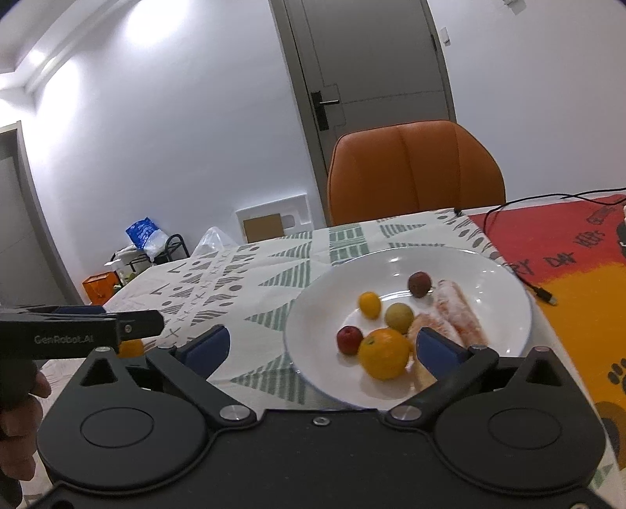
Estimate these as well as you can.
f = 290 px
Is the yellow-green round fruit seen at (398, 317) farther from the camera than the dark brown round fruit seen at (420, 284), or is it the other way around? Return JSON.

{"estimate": "dark brown round fruit"}

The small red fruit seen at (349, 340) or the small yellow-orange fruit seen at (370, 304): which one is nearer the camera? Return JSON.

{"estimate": "small red fruit"}

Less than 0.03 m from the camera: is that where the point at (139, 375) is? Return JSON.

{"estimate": false}

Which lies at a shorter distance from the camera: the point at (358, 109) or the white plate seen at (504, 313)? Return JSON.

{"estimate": "white plate seen at (504, 313)"}

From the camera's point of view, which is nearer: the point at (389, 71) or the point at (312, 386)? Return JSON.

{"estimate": "point at (312, 386)"}

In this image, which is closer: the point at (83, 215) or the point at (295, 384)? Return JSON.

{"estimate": "point at (295, 384)"}

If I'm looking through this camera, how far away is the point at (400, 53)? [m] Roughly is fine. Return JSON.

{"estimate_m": 1.31}

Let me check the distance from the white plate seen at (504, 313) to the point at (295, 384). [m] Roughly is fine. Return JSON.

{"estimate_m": 0.18}

